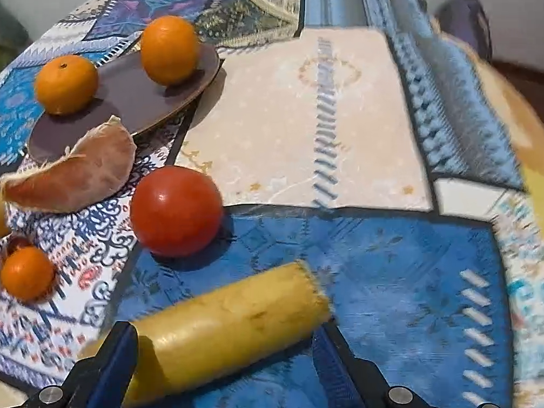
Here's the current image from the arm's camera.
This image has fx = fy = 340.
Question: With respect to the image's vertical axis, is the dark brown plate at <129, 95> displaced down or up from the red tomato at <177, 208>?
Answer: up

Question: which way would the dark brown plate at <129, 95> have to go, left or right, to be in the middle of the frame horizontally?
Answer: right

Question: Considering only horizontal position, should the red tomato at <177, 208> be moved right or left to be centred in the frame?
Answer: right

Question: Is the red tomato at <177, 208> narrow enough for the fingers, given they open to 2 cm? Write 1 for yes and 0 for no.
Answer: 0

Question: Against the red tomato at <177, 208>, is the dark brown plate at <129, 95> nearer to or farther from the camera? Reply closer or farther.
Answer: farther

